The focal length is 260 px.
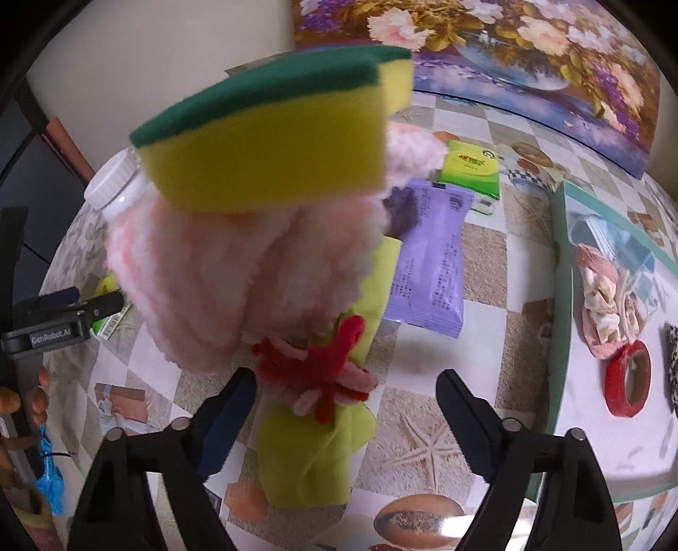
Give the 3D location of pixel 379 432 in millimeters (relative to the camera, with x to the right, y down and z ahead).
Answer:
(20, 73, 127)

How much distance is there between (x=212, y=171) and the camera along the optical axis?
46mm

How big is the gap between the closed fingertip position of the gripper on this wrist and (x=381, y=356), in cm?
2.5

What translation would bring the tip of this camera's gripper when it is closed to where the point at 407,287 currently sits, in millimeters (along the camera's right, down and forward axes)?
(34, -43, 10)

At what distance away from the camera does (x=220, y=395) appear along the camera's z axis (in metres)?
0.083

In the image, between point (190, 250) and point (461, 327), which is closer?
point (190, 250)

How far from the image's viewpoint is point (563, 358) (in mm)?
101

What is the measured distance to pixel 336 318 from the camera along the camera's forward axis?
0.103 meters

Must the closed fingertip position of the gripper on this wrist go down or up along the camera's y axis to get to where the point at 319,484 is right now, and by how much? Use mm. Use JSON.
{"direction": "down", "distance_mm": 58}

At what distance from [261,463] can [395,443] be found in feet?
0.236

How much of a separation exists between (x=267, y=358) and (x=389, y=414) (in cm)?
7.3

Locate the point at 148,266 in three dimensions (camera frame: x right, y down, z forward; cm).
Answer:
(-6.7, -1.1, 7.0)

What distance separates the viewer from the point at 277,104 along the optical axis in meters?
0.033

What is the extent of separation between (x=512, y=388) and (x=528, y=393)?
0.013 m

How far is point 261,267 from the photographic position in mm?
75

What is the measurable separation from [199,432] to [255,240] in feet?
0.202

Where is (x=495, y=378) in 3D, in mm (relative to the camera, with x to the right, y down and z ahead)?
(89, 47, 128)

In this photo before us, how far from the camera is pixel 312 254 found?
7.7 centimetres

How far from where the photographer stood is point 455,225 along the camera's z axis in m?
0.138

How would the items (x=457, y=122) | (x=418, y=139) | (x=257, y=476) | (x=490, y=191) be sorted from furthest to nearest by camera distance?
(x=457, y=122), (x=490, y=191), (x=257, y=476), (x=418, y=139)

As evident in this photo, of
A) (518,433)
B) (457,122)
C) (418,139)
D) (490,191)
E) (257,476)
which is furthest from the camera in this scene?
(457,122)

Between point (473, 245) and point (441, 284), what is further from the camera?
point (473, 245)

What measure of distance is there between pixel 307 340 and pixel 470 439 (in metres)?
0.075

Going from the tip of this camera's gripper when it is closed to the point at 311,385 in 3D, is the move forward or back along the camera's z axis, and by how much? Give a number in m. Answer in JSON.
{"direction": "back", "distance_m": 0.026}

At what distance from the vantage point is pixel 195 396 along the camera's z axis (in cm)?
14.7

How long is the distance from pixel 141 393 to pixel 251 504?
0.121m
